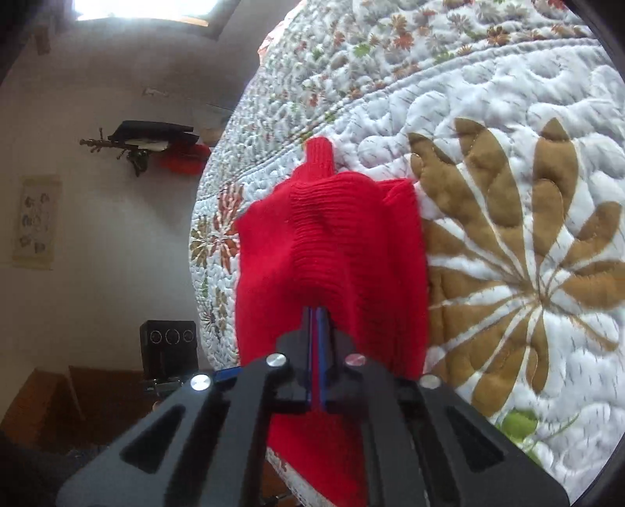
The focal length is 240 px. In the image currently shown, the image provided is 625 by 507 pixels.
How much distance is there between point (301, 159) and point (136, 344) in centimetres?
258.3

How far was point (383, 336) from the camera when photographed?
10.5 cm

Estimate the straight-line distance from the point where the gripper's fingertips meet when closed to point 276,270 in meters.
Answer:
0.038

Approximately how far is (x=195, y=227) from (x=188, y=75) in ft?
6.968

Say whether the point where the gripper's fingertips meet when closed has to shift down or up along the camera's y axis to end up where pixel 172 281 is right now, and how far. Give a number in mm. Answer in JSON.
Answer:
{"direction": "down", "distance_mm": 231}

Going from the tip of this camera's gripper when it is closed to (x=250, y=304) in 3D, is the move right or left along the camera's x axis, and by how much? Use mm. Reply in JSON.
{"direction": "left", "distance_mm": 48}

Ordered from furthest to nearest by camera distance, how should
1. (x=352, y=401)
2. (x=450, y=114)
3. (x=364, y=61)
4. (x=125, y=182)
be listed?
1. (x=125, y=182)
2. (x=364, y=61)
3. (x=450, y=114)
4. (x=352, y=401)

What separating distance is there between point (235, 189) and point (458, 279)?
0.340 m

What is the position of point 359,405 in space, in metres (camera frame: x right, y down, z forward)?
(0.014, 0.046, 0.061)

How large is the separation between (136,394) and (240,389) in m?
0.194

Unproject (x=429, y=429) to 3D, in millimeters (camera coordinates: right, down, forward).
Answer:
(33, 49, 48)

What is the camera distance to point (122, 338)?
1.686m

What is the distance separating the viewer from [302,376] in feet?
0.249

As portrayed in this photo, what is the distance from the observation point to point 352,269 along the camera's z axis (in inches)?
4.30

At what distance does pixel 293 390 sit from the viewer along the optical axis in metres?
0.070

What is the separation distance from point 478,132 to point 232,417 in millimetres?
139

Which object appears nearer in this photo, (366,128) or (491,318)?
(491,318)

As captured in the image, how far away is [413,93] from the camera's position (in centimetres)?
10.0

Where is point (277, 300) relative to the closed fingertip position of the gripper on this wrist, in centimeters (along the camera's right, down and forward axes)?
(-2.4, -0.8, 1.7)

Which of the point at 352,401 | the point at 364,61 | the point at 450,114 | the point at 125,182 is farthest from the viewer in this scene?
the point at 125,182

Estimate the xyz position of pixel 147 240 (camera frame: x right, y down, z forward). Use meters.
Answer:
(-1.577, -0.135, 1.854)

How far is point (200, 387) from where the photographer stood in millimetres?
62

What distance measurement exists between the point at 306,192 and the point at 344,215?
2.8 centimetres

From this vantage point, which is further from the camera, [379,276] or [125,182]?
[125,182]

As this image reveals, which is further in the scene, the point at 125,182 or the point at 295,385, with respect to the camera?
the point at 125,182

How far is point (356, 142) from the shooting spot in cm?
14.3

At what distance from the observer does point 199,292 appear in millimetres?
549
